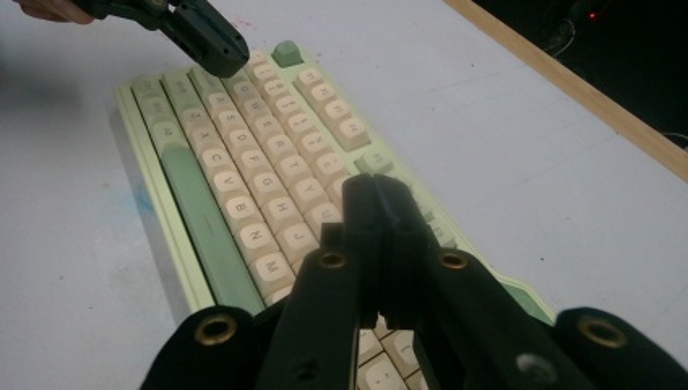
**Which is at a greater distance from the camera, the point at [320, 182] or the point at [649, 56]?**
The point at [649, 56] is further.

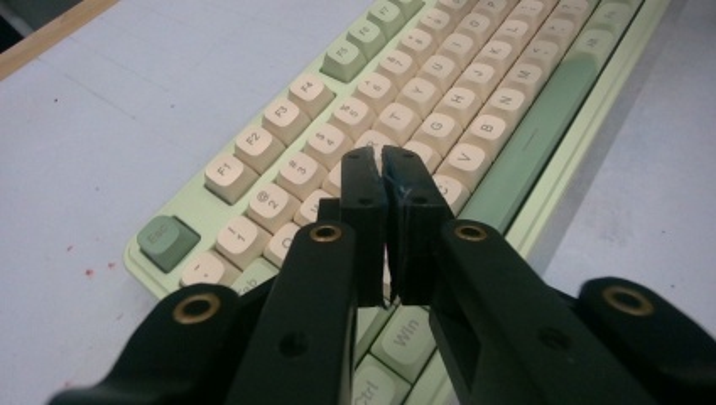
**Which is at a greater distance from the camera, the point at [19, 176] or the point at [478, 211]?**
The point at [19, 176] is further.

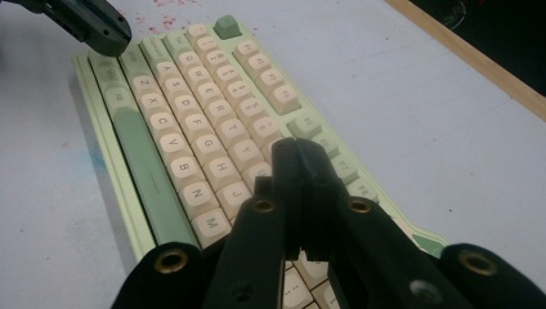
**Which is at a greater distance from the camera, the point at [83, 131] or the point at [376, 133]?**
The point at [376, 133] is further.

